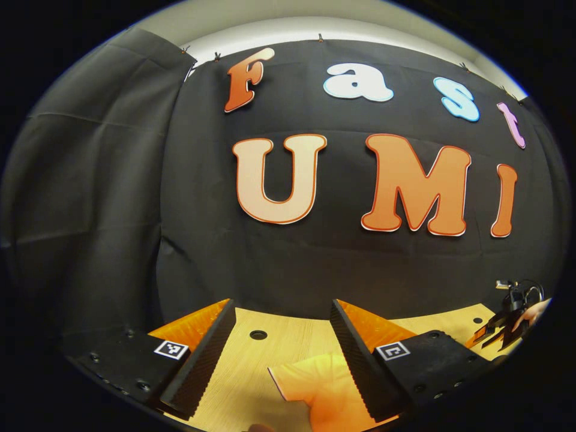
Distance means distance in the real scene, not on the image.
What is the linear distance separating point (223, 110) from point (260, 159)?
36.9 centimetres

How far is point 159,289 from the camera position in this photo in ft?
1.899

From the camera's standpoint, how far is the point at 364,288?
21.48 inches

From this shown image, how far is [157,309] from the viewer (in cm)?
54.8

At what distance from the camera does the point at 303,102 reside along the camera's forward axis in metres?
0.551

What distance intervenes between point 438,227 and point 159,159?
0.996 m

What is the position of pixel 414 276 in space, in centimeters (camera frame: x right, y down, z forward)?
(40.5, 21.4, 48.6)

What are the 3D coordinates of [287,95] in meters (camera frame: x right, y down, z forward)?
(-0.001, -0.493, 0.567)

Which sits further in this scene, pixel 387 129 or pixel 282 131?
pixel 282 131

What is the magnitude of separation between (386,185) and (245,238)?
0.500 m

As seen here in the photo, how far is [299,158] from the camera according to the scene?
57.0 cm

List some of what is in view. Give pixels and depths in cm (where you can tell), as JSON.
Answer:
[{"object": "table", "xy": [284, 336], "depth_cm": 48.8}, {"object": "orange shirt", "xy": [320, 384]}]

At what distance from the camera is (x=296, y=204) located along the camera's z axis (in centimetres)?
58.6

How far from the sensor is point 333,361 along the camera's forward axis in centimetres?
35.4

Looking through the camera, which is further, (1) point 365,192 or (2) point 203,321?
(1) point 365,192

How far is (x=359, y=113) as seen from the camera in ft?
1.618

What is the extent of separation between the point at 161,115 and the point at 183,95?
0.557 feet

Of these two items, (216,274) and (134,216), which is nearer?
(134,216)
